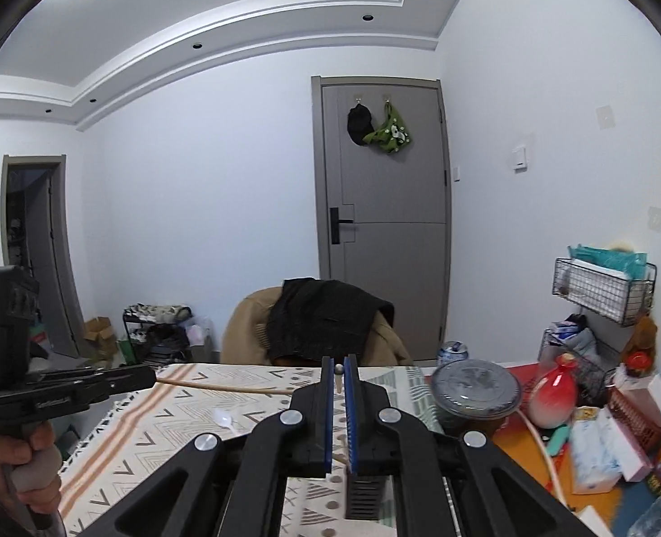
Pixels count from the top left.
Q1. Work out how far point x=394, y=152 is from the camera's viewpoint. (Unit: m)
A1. 1.67

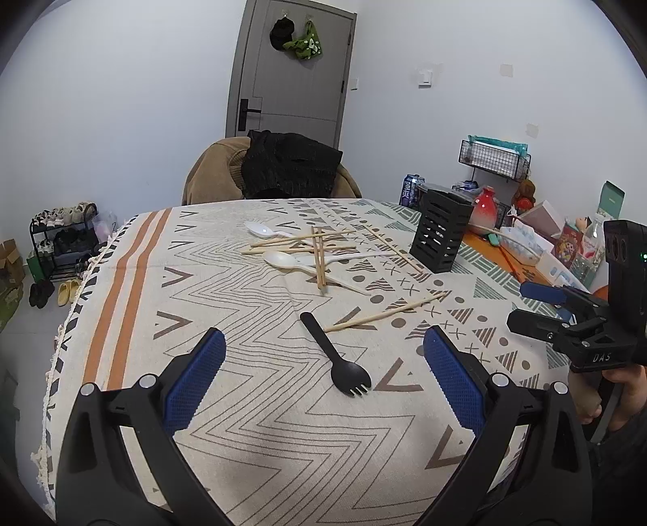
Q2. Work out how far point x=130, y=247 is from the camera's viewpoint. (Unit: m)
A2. 0.32

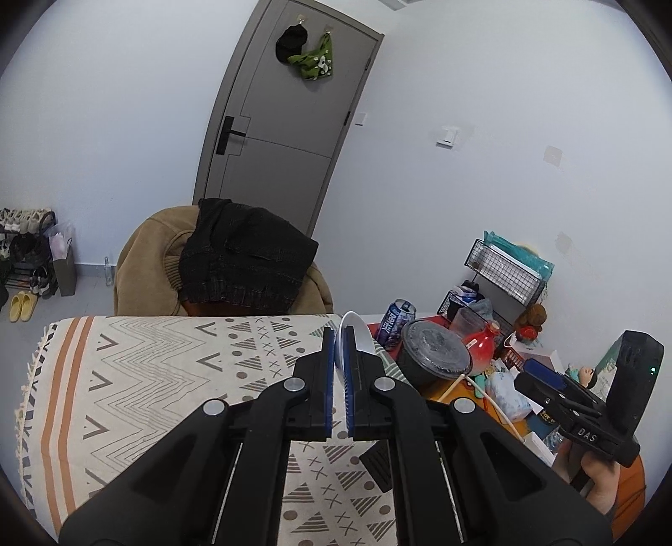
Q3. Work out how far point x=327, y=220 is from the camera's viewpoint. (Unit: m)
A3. 1.76

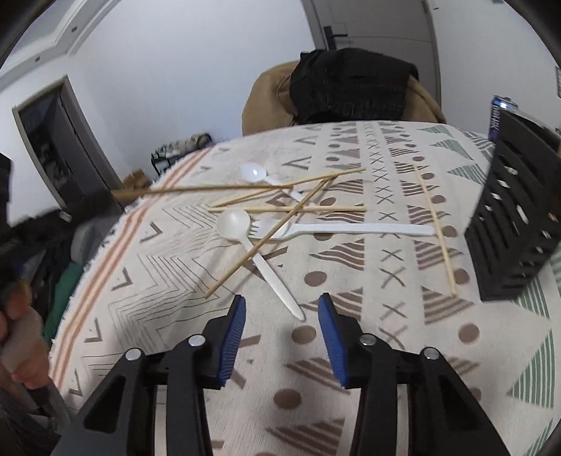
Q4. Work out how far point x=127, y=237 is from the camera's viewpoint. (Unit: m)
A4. 0.30

